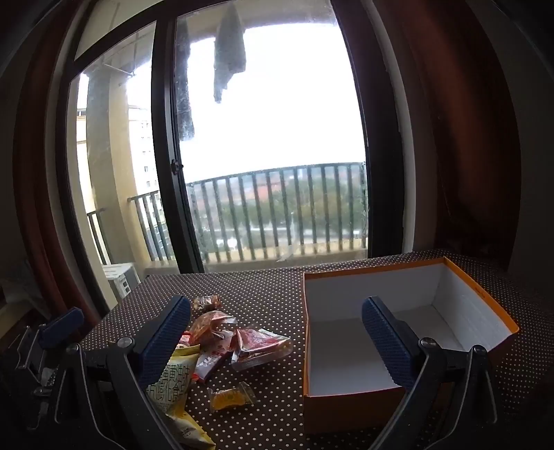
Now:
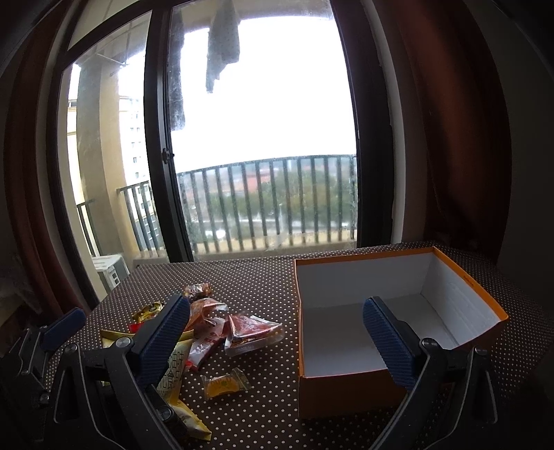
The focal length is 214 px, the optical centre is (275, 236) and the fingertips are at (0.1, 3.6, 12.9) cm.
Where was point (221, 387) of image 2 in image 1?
[227, 400]
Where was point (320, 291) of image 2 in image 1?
[329, 305]
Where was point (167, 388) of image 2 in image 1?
[172, 401]
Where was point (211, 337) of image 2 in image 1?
[219, 350]
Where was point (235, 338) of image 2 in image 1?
[242, 352]
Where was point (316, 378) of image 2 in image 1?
[321, 397]
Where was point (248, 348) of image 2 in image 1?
[255, 362]
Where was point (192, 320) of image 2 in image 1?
[200, 332]
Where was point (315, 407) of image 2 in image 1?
[320, 424]
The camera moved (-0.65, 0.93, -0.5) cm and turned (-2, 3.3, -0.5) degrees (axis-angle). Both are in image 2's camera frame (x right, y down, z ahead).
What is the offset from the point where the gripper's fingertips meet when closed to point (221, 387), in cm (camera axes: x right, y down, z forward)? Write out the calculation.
Match in image 1: (227, 400)
Lens distortion: too large to triangulate
Depth by eye ≈ 22.2 cm
Right of the camera ≈ -7.0 cm
Down from the camera ≈ 19.8 cm
Offset = (right, down, depth) − fingertips = (-7.0, 19.8, 22.2) − (0.1, 3.6, 12.9) = (-7.1, 16.2, 9.3) cm
Would closing now pinch that exact spot? no
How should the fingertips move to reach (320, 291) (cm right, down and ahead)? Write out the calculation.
Match in image 1: (329, 305)
Lens distortion: small
With the camera's turn undone = (329, 305) rotated by (2, -3.3, 0.5) degrees = (315, 296)
Shift in x = 315 − 320 = -5 px, too small to triangulate
Depth by eye ≈ 35.8 cm
Right of the camera ≈ 7.8 cm
Down from the camera ≈ 9.6 cm
Offset = (right, down, depth) − fingertips = (7.8, 9.6, 35.8) − (0.1, 3.6, 12.9) = (7.7, 6.0, 22.9) cm
Would closing now pinch that exact spot? no
